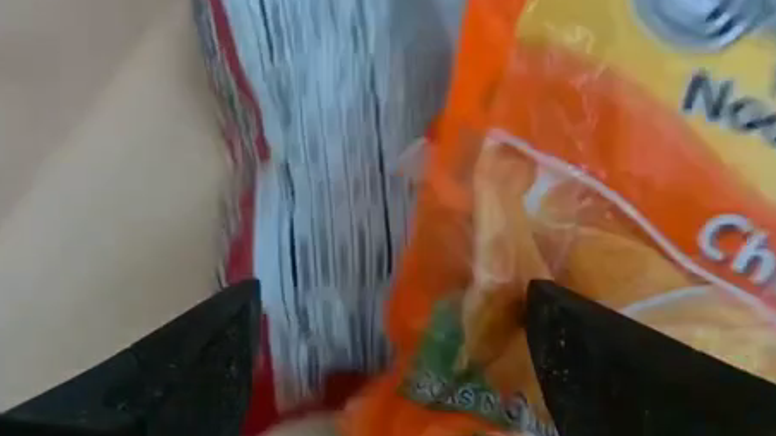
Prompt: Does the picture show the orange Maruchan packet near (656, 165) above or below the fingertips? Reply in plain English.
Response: The orange Maruchan packet near (656, 165) appears above the fingertips in the picture.

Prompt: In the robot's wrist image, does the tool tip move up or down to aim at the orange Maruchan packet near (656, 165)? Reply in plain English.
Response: Up.

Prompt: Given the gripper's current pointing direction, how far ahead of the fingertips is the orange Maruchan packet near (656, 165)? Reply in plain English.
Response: I'd say 1.0 cm.

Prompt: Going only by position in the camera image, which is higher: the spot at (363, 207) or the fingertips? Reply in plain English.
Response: In the camera image, the spot at (363, 207) appears higher than the fingertips.

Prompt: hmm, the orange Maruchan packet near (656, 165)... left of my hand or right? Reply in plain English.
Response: Going by the photo, right.

